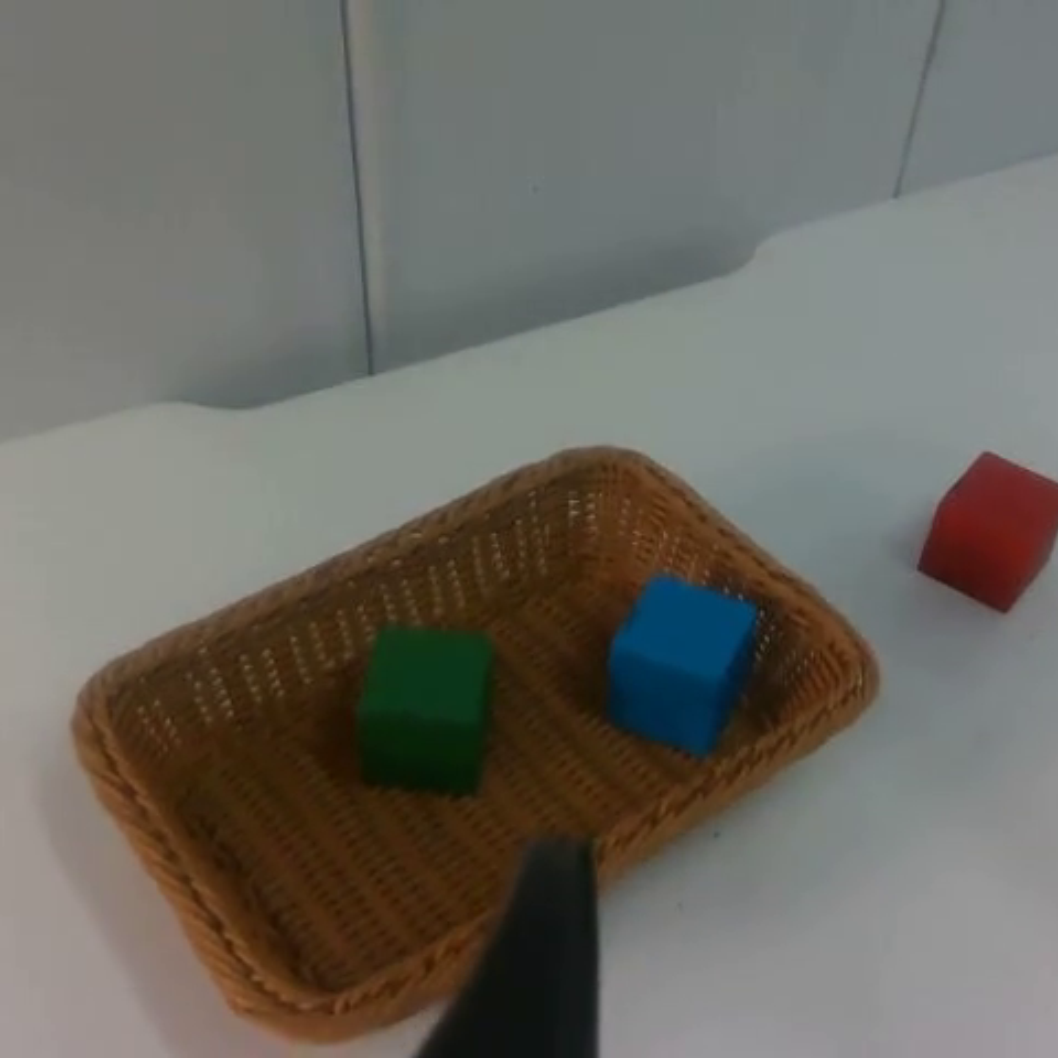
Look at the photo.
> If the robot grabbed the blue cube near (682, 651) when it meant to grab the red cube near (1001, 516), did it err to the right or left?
Left.
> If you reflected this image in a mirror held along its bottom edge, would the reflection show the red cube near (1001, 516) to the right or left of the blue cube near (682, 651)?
Right.
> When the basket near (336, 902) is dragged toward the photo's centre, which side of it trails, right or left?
Left.
